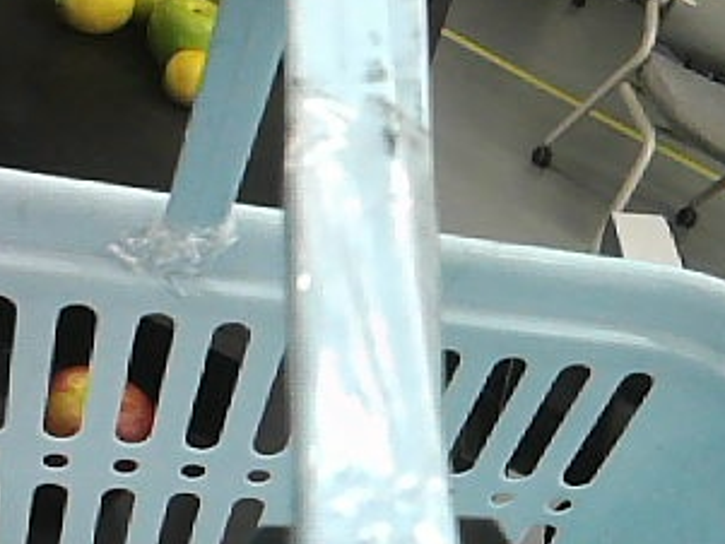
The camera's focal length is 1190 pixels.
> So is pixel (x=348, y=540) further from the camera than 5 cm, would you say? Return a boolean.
true
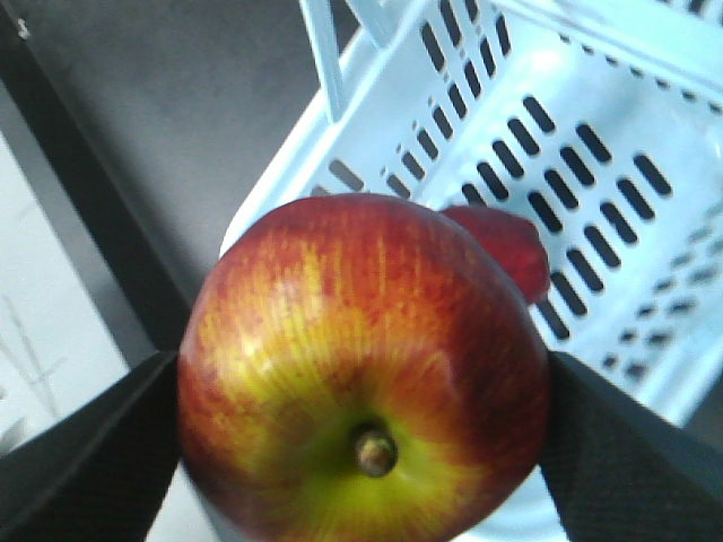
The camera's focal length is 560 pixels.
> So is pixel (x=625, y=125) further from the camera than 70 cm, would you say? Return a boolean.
false
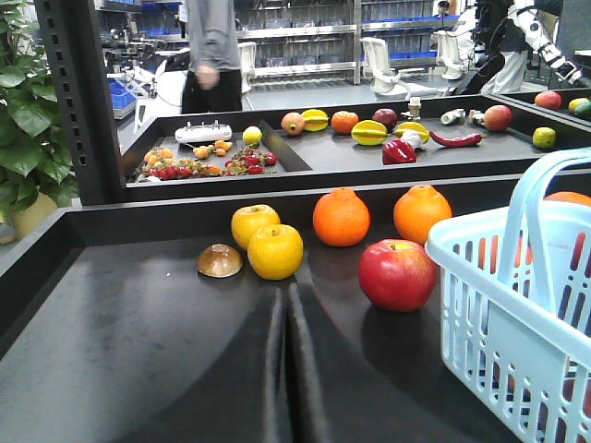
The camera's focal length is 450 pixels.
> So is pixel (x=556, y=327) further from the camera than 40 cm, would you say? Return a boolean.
false
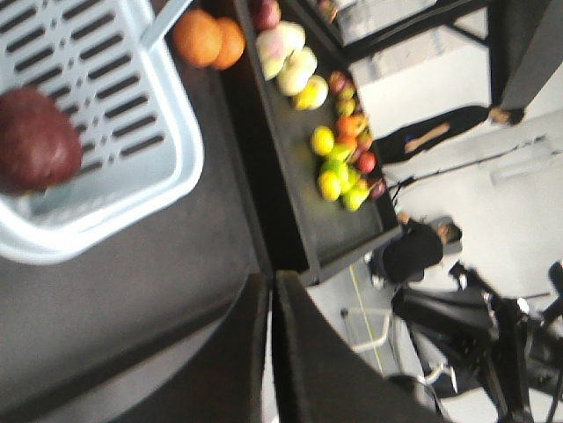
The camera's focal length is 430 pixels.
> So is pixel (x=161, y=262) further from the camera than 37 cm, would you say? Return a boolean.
true
